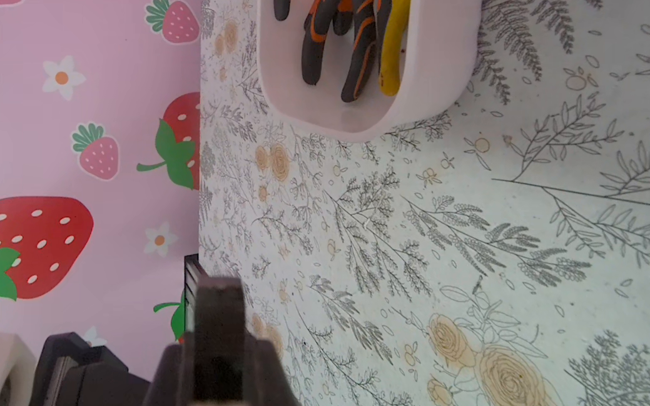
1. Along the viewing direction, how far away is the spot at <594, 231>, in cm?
24.5 cm
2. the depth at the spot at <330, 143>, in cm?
39.4 cm
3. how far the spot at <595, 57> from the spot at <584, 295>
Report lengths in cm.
10.7 cm
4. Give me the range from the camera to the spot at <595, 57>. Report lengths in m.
0.228 m
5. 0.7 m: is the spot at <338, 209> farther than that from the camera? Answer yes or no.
No
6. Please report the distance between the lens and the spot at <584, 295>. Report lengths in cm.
25.4 cm
